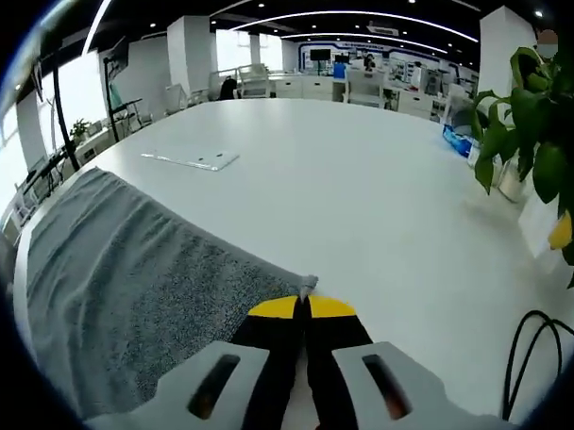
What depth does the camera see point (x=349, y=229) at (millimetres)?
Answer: around 175mm
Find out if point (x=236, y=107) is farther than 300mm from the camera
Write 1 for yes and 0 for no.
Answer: 1
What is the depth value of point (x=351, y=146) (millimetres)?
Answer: around 317mm
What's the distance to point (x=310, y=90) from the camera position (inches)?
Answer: around 83.7in
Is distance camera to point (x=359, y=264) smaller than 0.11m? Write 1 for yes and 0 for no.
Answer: 0
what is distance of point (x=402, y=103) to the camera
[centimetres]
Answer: around 169.5cm
